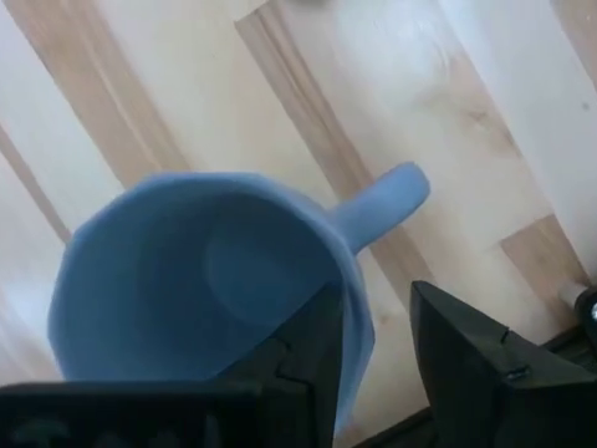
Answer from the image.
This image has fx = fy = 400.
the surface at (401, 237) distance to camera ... 195 mm
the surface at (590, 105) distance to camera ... 175 mm
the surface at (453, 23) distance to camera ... 179 mm
